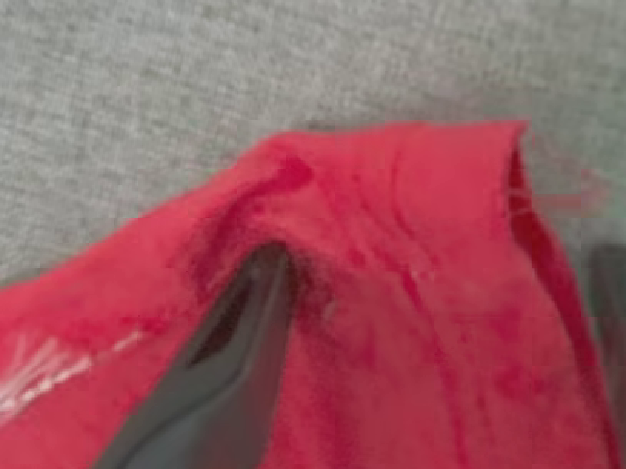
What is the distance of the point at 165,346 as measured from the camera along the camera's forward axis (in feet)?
0.337

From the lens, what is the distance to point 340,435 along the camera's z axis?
102mm

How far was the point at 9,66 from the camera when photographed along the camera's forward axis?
0.104 meters

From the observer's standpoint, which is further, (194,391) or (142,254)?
(142,254)

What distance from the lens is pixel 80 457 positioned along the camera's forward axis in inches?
4.19

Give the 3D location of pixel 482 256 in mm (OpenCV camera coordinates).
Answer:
(21, 3, 92)

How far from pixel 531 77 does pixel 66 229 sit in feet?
0.211

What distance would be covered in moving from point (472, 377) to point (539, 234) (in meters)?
0.021

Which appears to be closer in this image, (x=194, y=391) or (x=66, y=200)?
(x=194, y=391)

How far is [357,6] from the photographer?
0.096 meters

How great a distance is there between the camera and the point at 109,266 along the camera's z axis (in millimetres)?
104

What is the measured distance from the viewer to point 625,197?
0.309ft

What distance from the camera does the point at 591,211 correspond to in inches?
3.75

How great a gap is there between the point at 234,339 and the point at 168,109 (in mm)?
33

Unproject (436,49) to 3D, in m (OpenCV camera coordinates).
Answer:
(0.016, -0.024, 0.096)

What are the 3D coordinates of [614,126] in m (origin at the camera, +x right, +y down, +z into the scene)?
(0.039, -0.014, 0.093)

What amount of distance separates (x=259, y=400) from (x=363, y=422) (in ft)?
0.065

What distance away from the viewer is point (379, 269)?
0.097m

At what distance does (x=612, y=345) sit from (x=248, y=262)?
0.046 meters

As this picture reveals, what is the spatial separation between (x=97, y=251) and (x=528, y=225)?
5.7 cm
